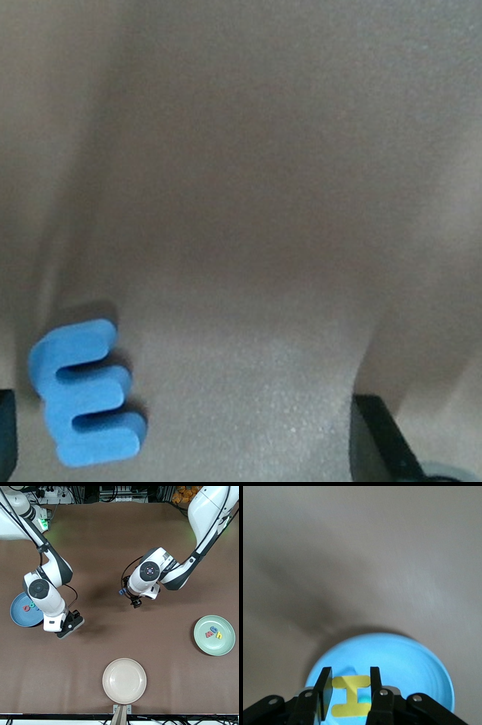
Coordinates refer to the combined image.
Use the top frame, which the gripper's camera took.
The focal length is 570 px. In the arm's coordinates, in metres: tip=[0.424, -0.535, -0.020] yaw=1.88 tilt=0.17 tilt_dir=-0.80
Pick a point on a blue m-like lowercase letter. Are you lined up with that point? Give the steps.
Blue m-like lowercase letter: at (83, 391)
Spot straight below the gripper: (184, 423)
Error right in the image ≈ -0.022 m
Error up in the image ≈ 0.019 m
Image right, in the arm's axes = (cos(yaw), sin(yaw)) = (cos(1.88), sin(1.88)) = (-0.304, 0.953)
Image up, in the arm's axes = (-sin(yaw), cos(yaw)) = (-0.953, -0.304)
Move = error right · image right + error up · image up = -0.022 · (-0.304, 0.953) + 0.019 · (-0.953, -0.304) = (-0.011, -0.027) m
Target = tip + move = (0.424, -0.535) + (-0.011, -0.027) = (0.413, -0.562) m
Length of the move = √((-0.011)² + (-0.027)²) = 0.029 m
Lined up (within 0.02 m)? 0.029 ≥ 0.02, so no
